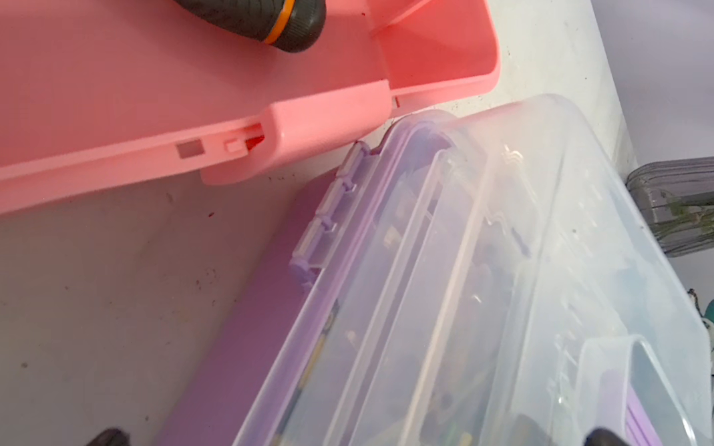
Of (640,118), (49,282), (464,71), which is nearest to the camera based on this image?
(49,282)

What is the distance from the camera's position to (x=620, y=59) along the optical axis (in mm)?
611

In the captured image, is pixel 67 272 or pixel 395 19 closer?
pixel 67 272

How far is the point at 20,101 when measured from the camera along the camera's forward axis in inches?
5.71

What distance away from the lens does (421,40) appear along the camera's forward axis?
9.74 inches

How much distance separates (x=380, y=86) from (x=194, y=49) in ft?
0.292

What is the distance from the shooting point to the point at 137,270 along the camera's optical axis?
0.536 ft

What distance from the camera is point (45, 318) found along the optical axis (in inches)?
5.70

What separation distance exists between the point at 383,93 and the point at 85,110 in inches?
4.12

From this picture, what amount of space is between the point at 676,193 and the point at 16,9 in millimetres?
578

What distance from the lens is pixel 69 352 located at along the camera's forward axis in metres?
0.148

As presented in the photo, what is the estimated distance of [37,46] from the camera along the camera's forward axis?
15.0cm

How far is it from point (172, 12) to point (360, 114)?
102mm

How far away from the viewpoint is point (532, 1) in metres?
0.423

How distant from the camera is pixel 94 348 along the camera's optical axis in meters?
0.152

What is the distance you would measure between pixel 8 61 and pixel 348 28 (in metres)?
0.159

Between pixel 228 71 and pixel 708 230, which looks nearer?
pixel 228 71

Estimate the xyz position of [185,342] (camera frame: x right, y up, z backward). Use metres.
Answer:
(-0.064, -0.041, -0.171)

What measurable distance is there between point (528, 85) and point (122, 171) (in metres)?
0.367

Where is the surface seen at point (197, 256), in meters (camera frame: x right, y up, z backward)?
(-0.062, -0.012, -0.178)

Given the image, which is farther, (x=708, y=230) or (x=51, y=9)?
(x=708, y=230)

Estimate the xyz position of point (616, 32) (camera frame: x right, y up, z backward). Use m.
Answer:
(0.360, 0.248, -0.602)

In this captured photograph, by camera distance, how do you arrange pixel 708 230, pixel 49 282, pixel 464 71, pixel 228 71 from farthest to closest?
pixel 708 230, pixel 464 71, pixel 228 71, pixel 49 282
